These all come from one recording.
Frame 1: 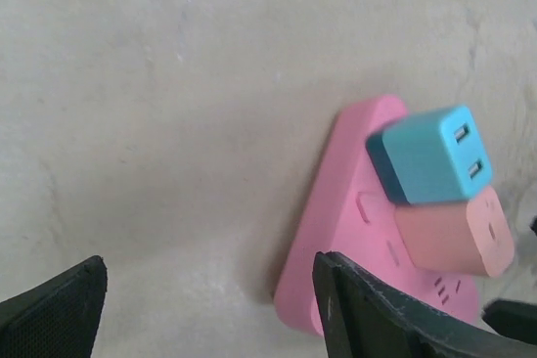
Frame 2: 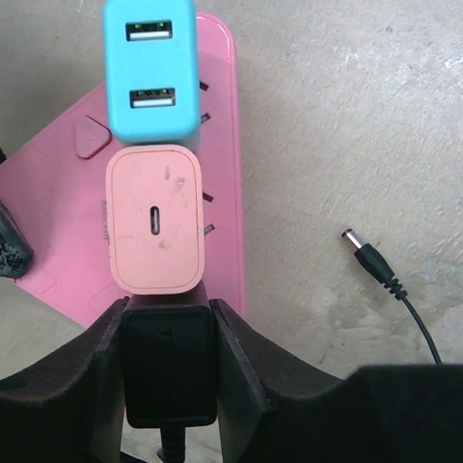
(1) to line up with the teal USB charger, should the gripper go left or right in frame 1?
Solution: right
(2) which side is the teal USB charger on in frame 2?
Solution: left
